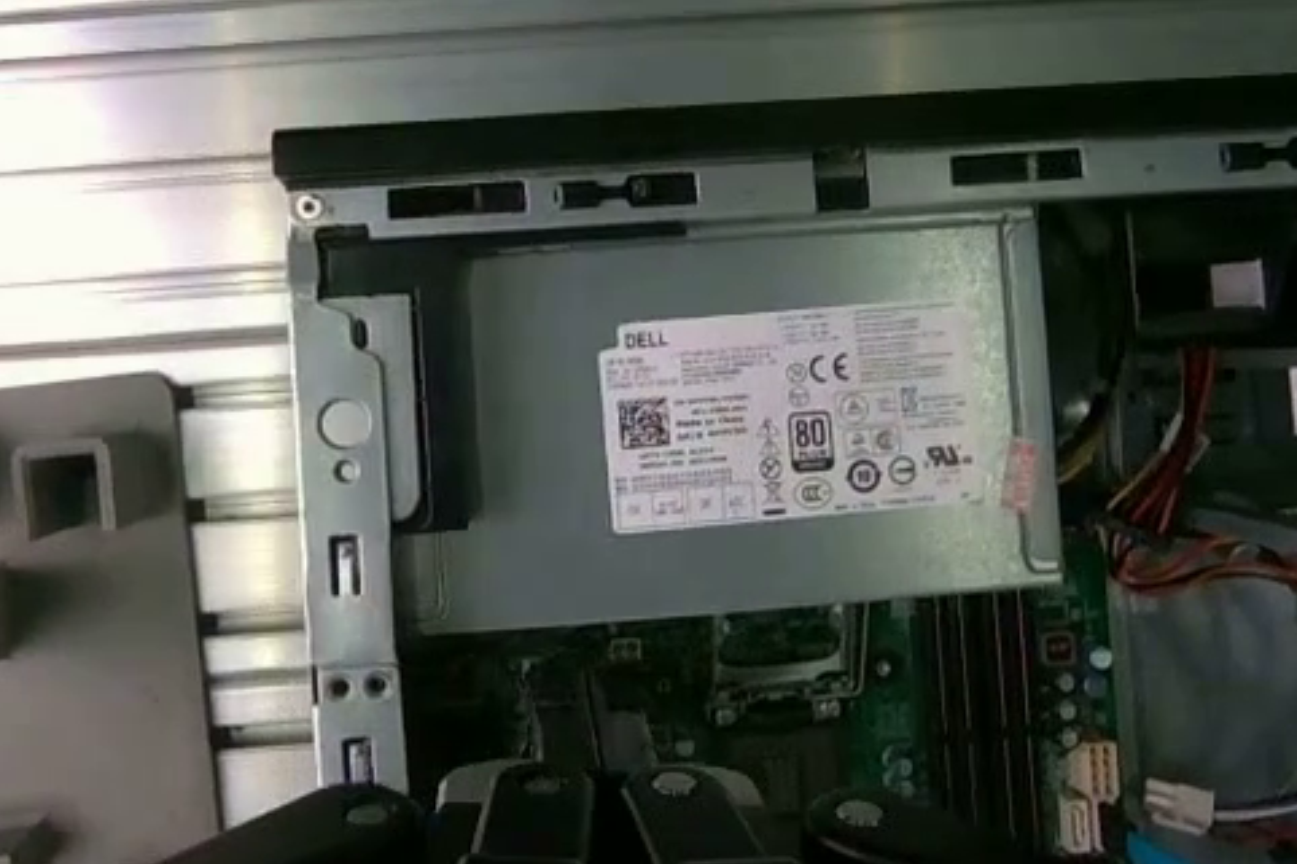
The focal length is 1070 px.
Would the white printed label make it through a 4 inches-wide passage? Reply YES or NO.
YES
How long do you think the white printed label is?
I'd put the white printed label at 3 inches.
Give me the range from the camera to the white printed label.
Roughly 9 inches from the viewpoint.
